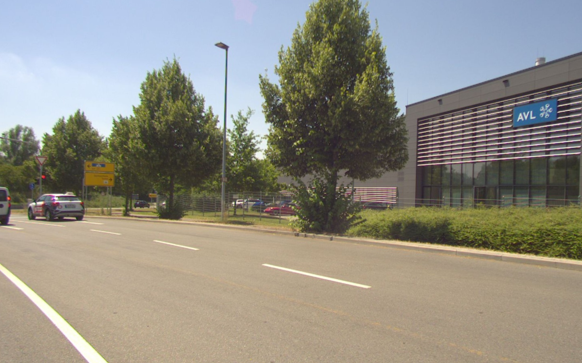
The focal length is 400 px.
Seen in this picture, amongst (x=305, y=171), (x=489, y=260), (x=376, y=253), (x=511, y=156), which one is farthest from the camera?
(x=511, y=156)

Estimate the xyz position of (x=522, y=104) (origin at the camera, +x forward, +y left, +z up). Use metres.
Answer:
(28.87, -17.07, 5.56)

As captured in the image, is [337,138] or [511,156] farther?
[511,156]

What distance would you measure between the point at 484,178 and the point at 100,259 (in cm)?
3101

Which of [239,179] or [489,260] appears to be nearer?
[489,260]

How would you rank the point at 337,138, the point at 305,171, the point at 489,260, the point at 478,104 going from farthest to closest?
the point at 478,104, the point at 305,171, the point at 337,138, the point at 489,260

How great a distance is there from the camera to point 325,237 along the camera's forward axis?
12.1m

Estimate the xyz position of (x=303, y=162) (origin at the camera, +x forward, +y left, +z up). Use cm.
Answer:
(1462, -47, 67)

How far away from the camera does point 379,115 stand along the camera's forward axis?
12.1 metres

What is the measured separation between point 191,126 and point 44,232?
1151 cm

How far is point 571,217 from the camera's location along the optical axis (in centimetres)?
1142

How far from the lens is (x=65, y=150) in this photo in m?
45.5

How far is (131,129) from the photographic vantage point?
2520 cm

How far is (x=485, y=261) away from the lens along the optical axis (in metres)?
7.57

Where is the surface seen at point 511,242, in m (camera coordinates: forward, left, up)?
(11.97, -6.78, -1.81)

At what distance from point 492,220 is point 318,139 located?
6.38m

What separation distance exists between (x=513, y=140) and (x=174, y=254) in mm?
28116

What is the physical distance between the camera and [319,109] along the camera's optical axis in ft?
43.8

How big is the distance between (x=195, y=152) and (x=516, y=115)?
2331cm

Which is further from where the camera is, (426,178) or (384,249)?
(426,178)

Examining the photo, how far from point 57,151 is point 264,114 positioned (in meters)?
39.6

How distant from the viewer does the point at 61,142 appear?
45813 mm

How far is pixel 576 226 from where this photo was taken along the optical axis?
35.2 feet
